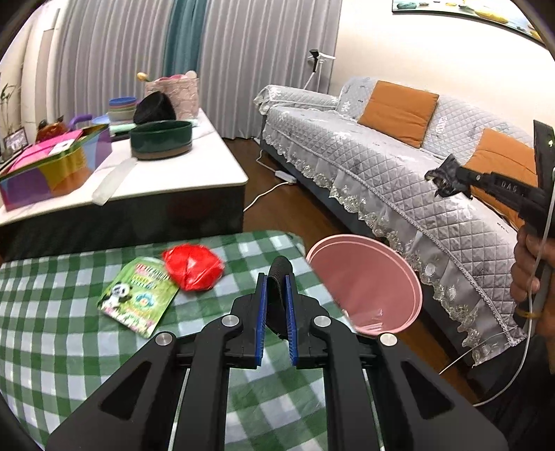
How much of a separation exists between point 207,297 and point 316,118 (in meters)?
1.189

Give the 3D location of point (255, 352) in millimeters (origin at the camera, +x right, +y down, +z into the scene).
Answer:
(-7, 43, 64)

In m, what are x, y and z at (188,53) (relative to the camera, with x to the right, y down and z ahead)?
(-0.785, -1.515, 1.322)

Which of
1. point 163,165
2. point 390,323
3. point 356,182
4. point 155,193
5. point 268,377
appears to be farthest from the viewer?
point 356,182

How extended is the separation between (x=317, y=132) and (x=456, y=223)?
30.00 inches

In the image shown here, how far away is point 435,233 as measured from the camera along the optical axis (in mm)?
503

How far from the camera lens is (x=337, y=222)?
3.373 feet

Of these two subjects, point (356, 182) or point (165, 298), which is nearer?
point (165, 298)

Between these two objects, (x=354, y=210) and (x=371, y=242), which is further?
(x=354, y=210)

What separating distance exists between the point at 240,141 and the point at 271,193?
3.749 ft

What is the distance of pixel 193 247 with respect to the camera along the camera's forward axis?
11.67 inches

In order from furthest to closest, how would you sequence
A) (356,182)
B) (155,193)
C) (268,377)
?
(356,182) > (155,193) > (268,377)

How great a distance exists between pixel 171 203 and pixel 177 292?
0.421 ft

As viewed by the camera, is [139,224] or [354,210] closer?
[139,224]

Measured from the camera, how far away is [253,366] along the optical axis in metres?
0.063

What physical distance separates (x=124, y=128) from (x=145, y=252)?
1.663 feet

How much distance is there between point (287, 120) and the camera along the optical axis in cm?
123.7

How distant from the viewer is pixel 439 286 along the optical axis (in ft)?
1.580

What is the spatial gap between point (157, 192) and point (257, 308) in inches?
10.12

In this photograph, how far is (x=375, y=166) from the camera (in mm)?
693

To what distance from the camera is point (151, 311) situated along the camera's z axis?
0.213m

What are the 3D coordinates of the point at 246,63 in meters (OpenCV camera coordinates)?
(-0.299, -1.555, 1.634)

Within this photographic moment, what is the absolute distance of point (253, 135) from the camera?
213.8cm
